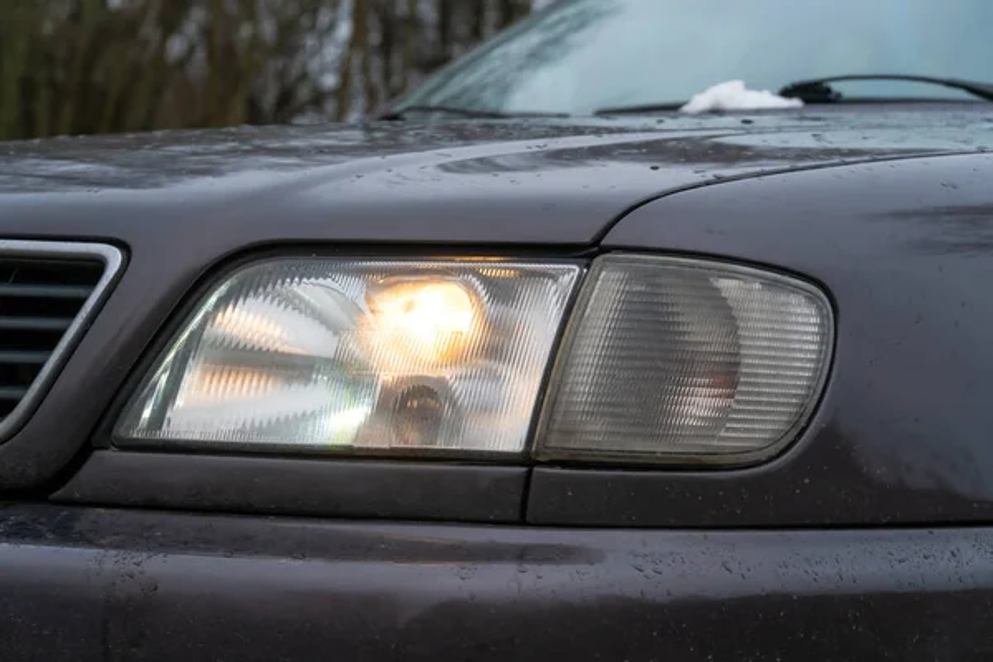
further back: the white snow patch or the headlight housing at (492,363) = white snow patch
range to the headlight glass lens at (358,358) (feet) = 6
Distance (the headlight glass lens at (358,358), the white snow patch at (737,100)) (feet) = 3
